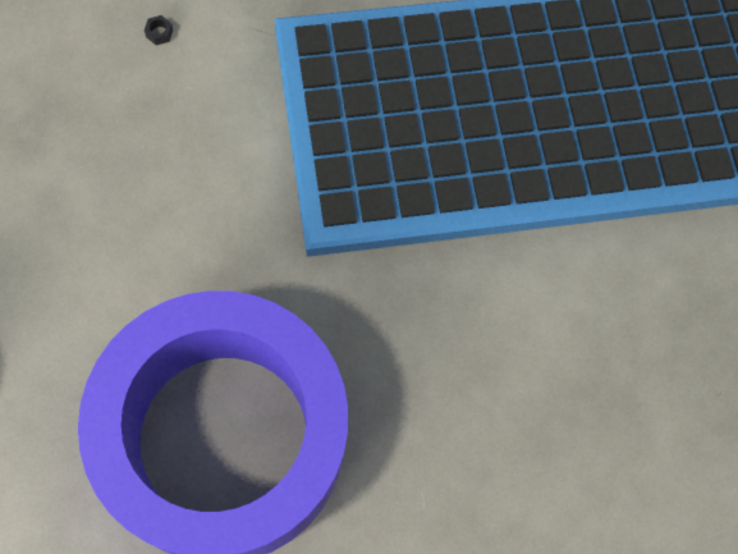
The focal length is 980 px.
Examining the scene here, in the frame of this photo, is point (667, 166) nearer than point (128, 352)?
No

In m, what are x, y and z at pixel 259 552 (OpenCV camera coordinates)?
(-0.046, 0.115, 0.407)

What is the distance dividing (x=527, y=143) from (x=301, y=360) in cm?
16.6

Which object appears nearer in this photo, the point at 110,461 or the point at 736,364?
the point at 110,461

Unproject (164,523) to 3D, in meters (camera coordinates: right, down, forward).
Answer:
(-0.081, 0.098, 0.387)

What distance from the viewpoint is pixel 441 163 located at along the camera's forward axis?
481 mm

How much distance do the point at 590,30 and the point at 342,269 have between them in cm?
18.2

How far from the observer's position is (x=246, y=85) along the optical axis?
509mm

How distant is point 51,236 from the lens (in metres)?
0.475

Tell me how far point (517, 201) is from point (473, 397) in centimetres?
9.7

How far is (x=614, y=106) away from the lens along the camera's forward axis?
49.7cm

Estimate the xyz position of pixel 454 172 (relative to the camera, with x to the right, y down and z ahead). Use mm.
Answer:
(42, -51, 480)

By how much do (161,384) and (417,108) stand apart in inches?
7.32

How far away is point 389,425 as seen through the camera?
45.4 centimetres

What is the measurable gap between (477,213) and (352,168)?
0.214 feet

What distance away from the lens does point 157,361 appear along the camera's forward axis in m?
0.422

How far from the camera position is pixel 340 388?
40.9 cm

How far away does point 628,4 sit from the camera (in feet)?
1.701

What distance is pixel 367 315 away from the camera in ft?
1.545

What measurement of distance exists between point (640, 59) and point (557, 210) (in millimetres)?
97
